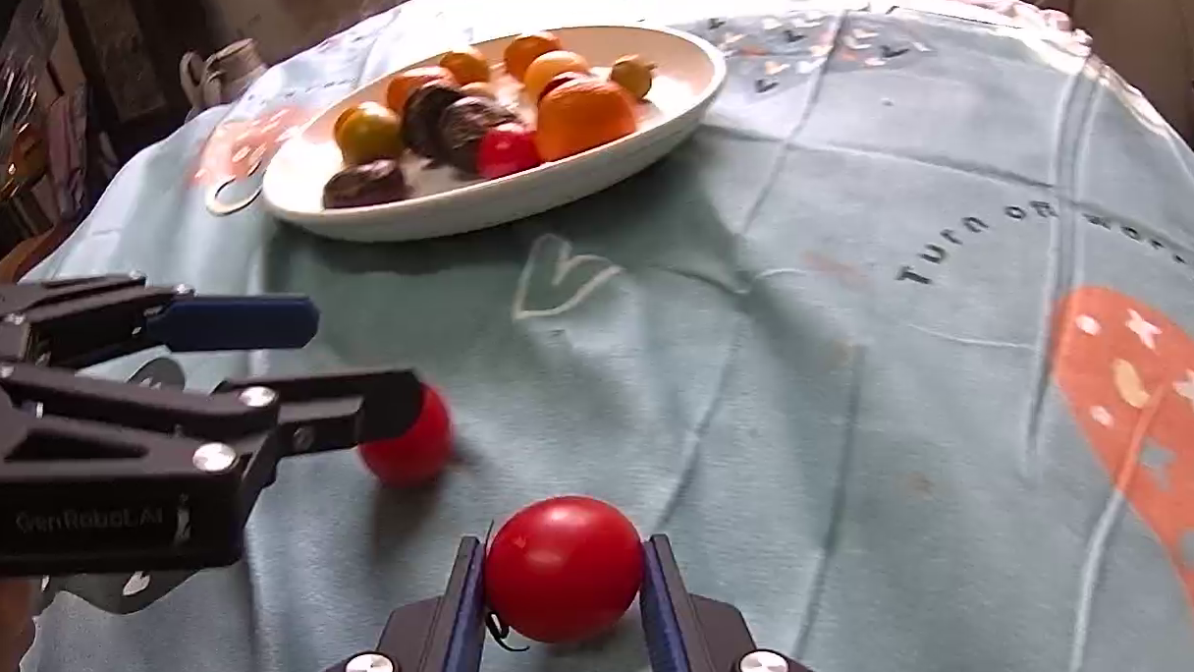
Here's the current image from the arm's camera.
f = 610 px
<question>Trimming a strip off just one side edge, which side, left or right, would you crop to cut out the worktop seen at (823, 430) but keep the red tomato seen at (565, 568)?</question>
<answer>Right</answer>
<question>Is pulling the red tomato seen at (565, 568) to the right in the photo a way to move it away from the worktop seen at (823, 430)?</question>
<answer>No</answer>
